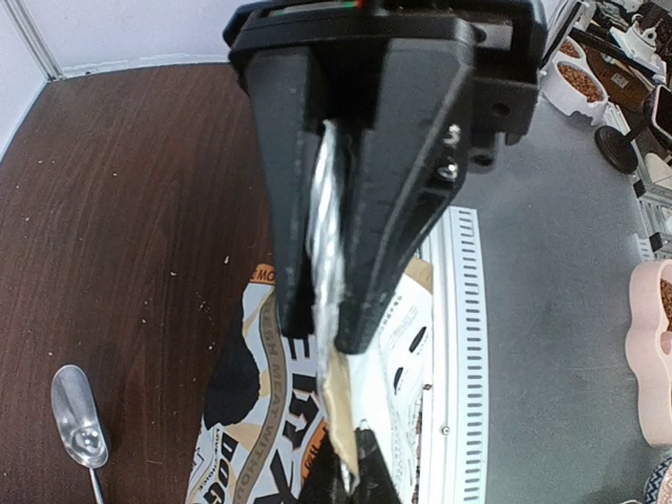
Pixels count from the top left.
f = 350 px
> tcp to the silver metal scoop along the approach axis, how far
Around 0.125 meters
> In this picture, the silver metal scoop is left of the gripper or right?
Left
